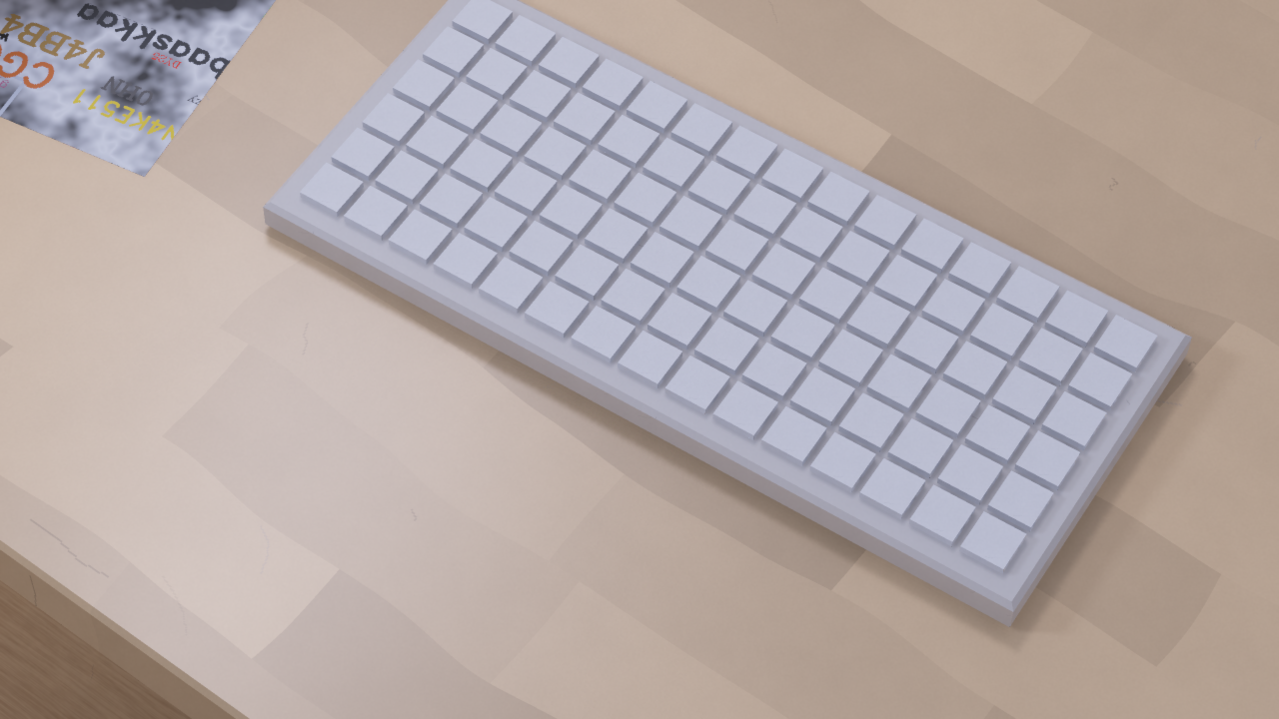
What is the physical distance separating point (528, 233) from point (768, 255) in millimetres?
84

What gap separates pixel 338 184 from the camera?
1070 mm

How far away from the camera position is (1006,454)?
1.011 m

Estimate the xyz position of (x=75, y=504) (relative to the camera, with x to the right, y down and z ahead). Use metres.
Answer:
(-0.188, 0.049, 1.013)

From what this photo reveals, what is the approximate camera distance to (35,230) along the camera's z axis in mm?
1077

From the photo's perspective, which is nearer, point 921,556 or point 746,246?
point 921,556

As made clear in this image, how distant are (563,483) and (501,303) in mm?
69

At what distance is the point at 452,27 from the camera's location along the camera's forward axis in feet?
3.662

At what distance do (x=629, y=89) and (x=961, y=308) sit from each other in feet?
0.490

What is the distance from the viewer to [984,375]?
3.377 ft

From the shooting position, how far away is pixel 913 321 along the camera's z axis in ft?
3.430

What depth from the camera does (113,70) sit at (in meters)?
1.119

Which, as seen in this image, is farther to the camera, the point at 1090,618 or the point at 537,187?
the point at 537,187

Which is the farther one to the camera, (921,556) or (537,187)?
(537,187)

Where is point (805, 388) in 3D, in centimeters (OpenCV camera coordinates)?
(5.6, 1.0, 102.5)

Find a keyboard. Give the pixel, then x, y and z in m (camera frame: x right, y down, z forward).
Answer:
(736, 295), at (0.034, -0.022, 1.046)

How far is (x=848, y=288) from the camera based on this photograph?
1049 millimetres

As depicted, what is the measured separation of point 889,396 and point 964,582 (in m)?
0.073
